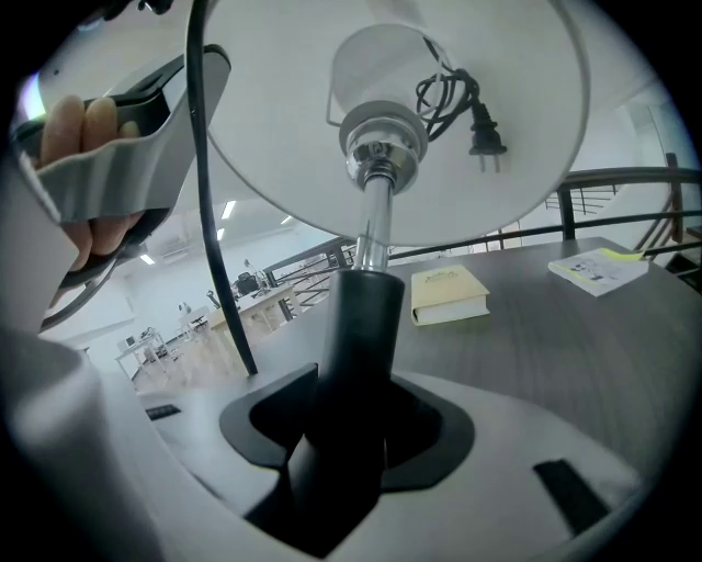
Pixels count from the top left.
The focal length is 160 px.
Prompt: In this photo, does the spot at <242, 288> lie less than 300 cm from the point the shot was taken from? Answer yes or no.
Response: No

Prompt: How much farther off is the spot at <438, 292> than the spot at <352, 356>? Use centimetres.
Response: 29

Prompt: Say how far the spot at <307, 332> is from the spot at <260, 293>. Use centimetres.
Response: 149

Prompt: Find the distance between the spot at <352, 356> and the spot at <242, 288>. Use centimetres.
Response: 473

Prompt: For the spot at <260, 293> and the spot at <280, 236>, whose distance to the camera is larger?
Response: spot at <280, 236>

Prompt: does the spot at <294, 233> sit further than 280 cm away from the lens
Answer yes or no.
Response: Yes

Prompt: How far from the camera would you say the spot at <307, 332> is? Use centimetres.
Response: 50

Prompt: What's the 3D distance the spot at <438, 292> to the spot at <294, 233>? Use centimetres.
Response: 494

